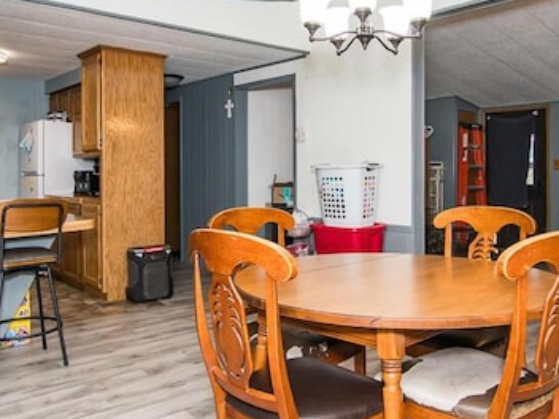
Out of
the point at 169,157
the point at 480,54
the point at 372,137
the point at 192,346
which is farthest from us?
the point at 169,157

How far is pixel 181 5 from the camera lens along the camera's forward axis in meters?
4.26

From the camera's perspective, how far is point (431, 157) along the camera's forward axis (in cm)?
797

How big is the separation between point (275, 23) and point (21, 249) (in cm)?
273

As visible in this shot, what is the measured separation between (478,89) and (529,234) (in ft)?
17.2

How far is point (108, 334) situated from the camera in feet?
13.8

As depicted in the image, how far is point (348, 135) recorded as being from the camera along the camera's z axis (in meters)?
4.84

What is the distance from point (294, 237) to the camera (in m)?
4.95

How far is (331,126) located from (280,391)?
3627 millimetres

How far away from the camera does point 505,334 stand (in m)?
2.40

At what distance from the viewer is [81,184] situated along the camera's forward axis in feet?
18.3

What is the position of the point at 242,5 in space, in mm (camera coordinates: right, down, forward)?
(-304, -1668, 4589)

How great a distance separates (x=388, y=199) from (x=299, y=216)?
33.8 inches

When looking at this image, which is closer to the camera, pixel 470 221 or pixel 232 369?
pixel 232 369

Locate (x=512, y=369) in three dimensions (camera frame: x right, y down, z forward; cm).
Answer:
(65, 44, 161)

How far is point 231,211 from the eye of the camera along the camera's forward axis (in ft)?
9.39

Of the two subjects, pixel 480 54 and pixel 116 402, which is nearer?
pixel 116 402

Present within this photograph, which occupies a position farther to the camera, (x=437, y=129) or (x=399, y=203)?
(x=437, y=129)

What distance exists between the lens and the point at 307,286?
2071 mm

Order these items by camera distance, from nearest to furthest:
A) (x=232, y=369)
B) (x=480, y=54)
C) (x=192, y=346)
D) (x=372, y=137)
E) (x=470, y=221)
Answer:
(x=232, y=369)
(x=470, y=221)
(x=192, y=346)
(x=372, y=137)
(x=480, y=54)

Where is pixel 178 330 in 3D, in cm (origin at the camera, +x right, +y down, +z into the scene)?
(-73, 87, 424)

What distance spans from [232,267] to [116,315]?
11.1ft

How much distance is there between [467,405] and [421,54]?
3.16 m
